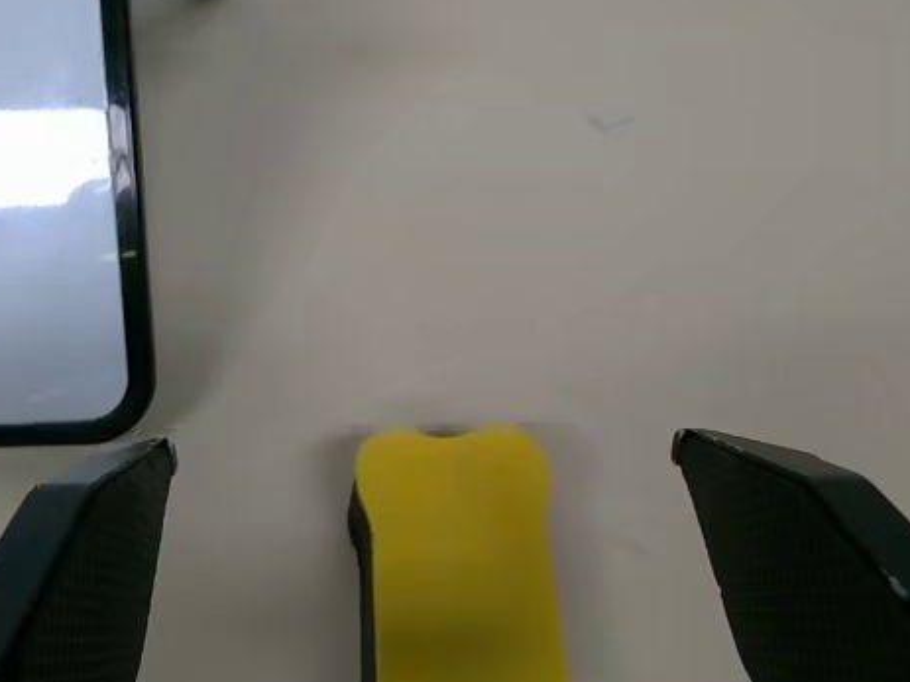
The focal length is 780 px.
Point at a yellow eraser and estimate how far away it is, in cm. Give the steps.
Pixel: (466, 633)
Opposite edges: (362, 642), (562, 636)
Apparent size = √((562 − 362)² + (642 − 636)²) = 200 px
Real size ≈ 3.7 cm
Depth = focal length × real size / apparent size = 780 × 3.7 / 200 = 14.4 cm
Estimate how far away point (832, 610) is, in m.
0.071
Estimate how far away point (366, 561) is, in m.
0.153
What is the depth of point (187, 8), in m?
0.166
